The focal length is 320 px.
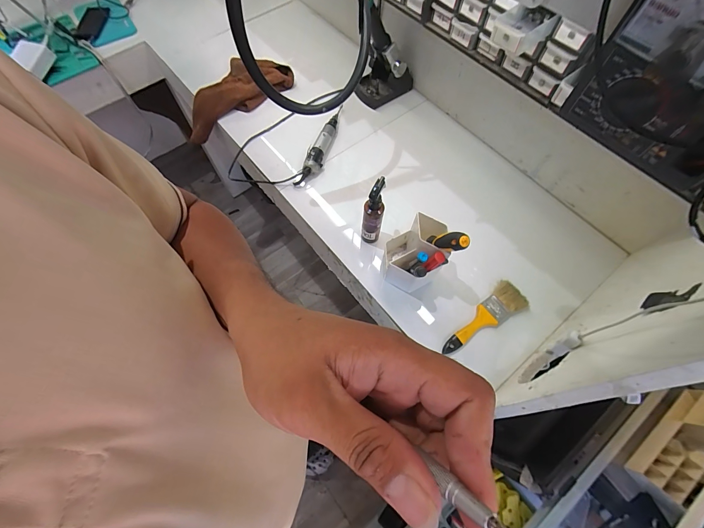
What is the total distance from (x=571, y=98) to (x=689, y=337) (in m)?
0.237

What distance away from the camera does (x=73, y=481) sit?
0.128m

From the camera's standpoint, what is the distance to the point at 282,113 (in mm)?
786

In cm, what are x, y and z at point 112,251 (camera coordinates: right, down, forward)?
(-13.4, -0.7, 17.6)

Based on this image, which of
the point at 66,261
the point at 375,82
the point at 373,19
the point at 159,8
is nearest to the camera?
the point at 66,261

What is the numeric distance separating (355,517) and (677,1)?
4.560 ft

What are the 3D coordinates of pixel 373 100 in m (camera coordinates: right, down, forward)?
(0.055, -0.425, 0.834)

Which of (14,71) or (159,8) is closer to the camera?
(14,71)

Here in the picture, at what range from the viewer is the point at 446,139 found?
0.794m

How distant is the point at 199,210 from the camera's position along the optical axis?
0.324m

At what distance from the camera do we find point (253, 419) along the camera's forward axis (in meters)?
0.257

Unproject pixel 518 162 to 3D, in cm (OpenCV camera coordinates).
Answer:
(38.9, -23.7, 75.1)

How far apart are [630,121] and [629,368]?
0.746 feet

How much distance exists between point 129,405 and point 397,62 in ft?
2.732

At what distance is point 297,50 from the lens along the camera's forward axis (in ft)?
3.356

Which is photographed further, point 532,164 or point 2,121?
point 532,164

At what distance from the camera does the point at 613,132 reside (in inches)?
10.85

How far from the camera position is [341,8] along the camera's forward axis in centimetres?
83.8

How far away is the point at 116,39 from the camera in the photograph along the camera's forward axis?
0.913m

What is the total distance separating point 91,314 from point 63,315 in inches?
0.43

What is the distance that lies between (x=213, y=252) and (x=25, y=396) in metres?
0.171

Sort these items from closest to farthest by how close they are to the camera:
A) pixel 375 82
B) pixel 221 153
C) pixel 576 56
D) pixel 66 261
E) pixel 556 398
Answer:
pixel 66 261, pixel 556 398, pixel 576 56, pixel 375 82, pixel 221 153

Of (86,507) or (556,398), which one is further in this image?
(556,398)
